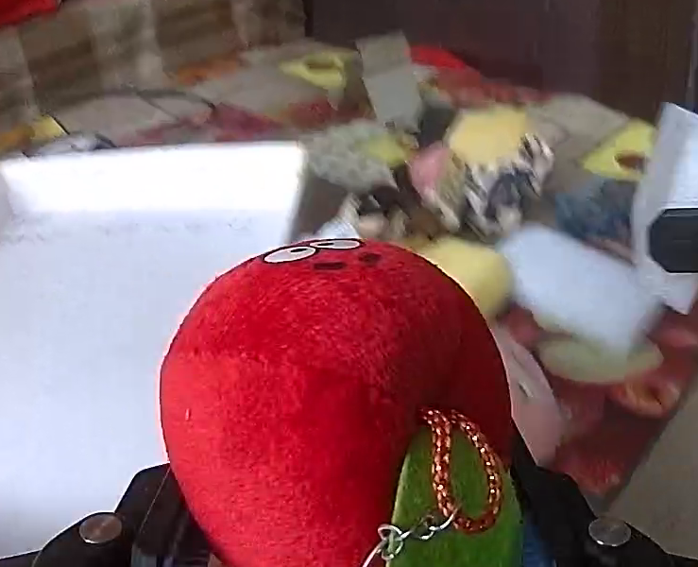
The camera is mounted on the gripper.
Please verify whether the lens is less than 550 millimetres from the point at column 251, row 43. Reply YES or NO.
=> NO
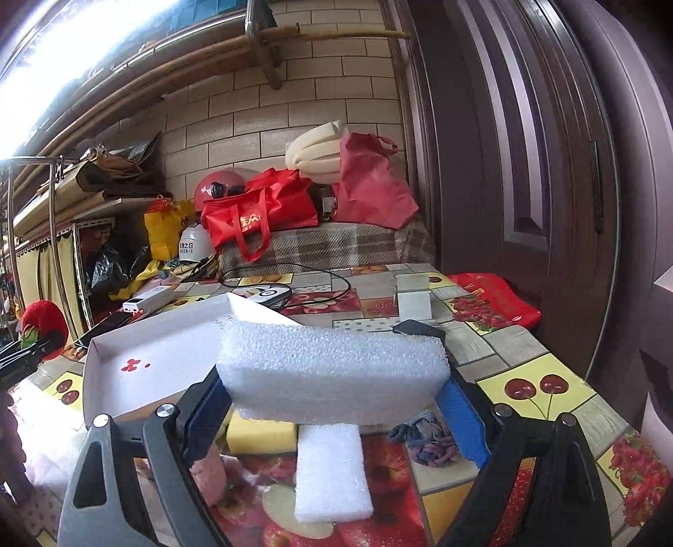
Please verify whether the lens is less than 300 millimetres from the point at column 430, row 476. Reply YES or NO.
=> YES
